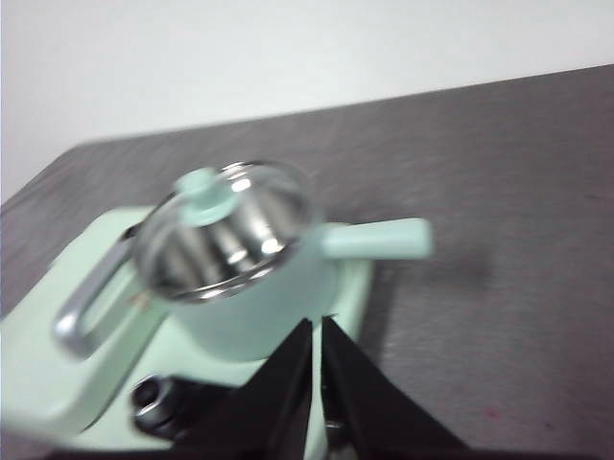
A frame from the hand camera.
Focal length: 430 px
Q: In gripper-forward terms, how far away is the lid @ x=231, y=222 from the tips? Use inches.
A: Something like 8.1 in.
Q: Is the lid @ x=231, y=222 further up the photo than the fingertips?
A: Yes.
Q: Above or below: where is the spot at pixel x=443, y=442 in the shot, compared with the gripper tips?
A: In the shot, the spot at pixel x=443, y=442 is below the gripper tips.
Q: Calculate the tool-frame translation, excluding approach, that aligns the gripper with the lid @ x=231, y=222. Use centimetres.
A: Move the gripper 6.4 cm left and 4.3 cm down.
